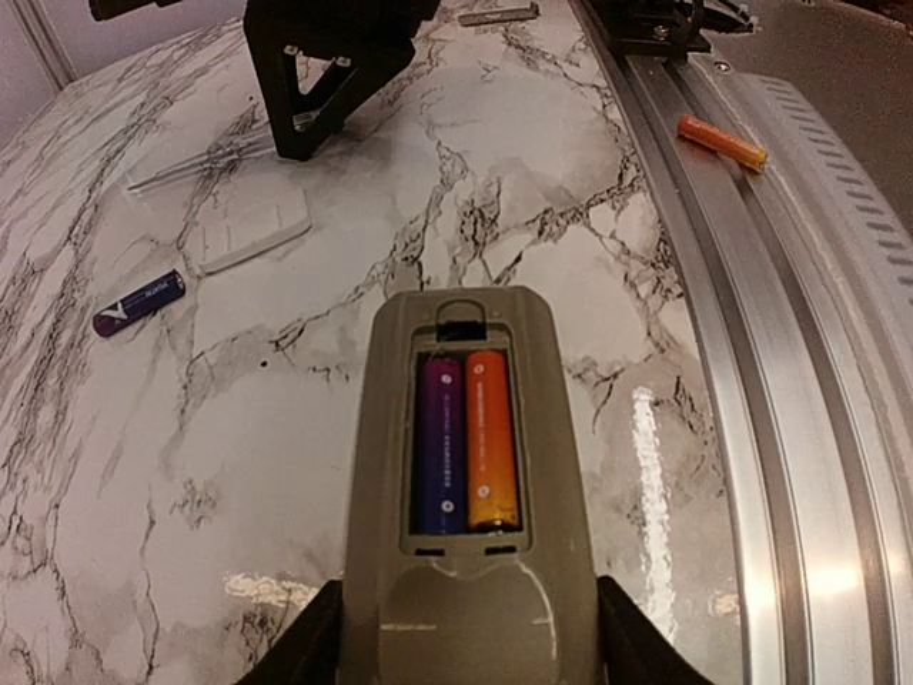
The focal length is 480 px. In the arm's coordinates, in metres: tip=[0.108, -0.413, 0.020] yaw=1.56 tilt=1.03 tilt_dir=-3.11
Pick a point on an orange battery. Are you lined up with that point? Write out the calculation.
Orange battery: pixel (492, 464)
Spot straight below the gripper: (470, 603)
Offset right in the picture ≈ 0.007 m
Offset up in the picture ≈ 0.025 m
Picture right, in the arm's axes = (cos(yaw), sin(yaw)) = (cos(1.56), sin(1.56)) = (0.011, 1.000)
Picture up, in the arm's axes = (-sin(yaw), cos(yaw)) = (-1.000, 0.011)
Move = offset right × picture right + offset up × picture up = 0.007 × (0.011, 1.000) + 0.025 × (-1.000, 0.011) = (-0.025, 0.007) m
New position = tip + move = (0.108, -0.413) + (-0.025, 0.007) = (0.083, -0.406) m
Distance to move = √((-0.025)² + 0.007²) = 0.026 m
Lined up (within 0.02 m)? 0.026 ≥ 0.02, so no
